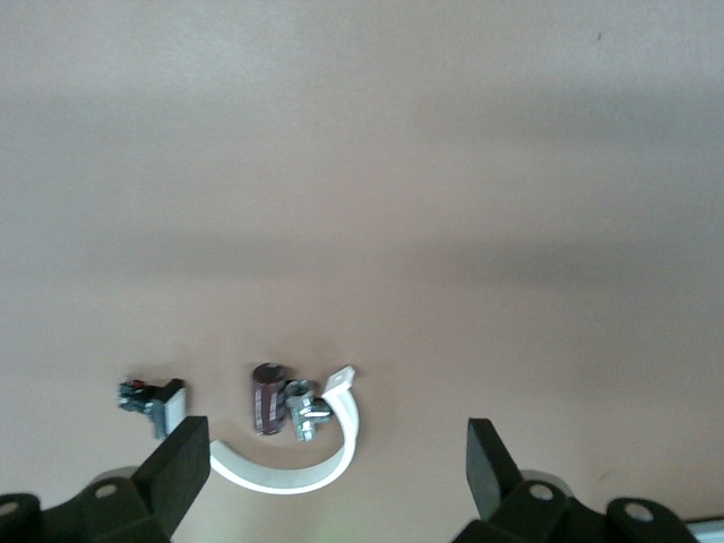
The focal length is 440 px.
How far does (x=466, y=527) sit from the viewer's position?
85mm

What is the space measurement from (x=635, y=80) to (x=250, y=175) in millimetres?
269

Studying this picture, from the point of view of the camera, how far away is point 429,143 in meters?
0.307

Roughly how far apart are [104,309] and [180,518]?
32.4cm

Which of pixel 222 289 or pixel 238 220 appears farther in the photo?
pixel 222 289

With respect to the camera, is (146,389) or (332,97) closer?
(332,97)

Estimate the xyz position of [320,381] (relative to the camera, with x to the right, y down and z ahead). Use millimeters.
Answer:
(-41, 97, 404)

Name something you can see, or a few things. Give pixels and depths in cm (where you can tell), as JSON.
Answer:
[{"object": "white curved band", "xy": [290, 474]}, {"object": "button", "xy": [153, 403], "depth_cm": 39.8}]

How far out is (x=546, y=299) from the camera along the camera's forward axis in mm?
349

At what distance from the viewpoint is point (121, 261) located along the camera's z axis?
37.1cm

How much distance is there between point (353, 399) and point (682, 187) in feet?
1.019

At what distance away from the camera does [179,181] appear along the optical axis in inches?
13.24

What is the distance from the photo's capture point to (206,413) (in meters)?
0.434

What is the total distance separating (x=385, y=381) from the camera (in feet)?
1.304

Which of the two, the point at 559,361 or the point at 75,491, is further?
the point at 75,491

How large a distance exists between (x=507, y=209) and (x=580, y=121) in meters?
0.074

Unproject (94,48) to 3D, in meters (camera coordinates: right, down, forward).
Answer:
(-0.188, -0.158, 0.301)

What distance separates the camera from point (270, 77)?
0.980ft
